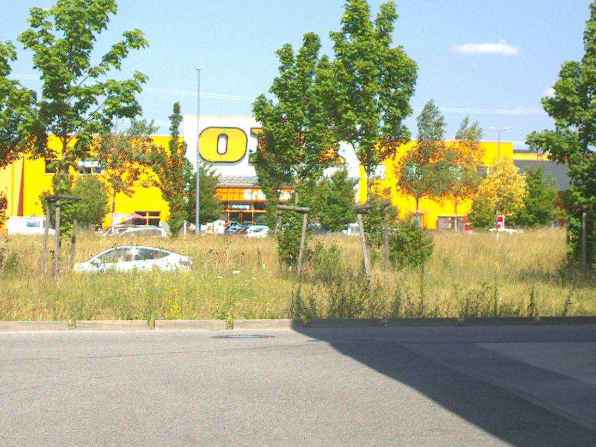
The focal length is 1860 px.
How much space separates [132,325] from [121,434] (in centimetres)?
1304

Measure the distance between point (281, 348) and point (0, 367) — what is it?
12.2 ft

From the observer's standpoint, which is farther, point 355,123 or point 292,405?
point 355,123

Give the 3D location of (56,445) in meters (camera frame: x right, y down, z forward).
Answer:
(-1.61, 1.47, 12.43)

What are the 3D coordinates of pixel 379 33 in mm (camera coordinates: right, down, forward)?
(1432, -3301, 32733)

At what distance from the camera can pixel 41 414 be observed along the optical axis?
1436cm

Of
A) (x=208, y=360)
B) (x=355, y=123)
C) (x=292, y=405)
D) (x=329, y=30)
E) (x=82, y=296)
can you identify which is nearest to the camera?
(x=292, y=405)

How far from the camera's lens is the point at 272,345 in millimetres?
22228

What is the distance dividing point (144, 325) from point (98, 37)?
904 cm

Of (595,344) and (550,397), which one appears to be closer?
(550,397)

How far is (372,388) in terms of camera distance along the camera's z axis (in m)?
16.6

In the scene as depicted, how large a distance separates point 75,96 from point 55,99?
3.81 feet

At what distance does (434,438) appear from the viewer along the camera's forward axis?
1300 centimetres

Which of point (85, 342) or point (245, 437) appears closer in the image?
point (245, 437)

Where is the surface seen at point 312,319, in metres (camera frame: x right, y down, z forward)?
(0.20, 1.36, 26.64)

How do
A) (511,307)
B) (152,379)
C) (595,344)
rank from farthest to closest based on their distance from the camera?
(511,307) → (595,344) → (152,379)

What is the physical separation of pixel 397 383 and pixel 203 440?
4596mm

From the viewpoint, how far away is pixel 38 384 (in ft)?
55.9

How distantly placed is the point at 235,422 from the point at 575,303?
57.2ft

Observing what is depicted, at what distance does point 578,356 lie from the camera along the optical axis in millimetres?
20820

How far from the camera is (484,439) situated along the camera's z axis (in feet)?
42.7

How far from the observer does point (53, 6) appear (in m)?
34.1

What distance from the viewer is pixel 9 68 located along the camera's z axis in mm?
30293
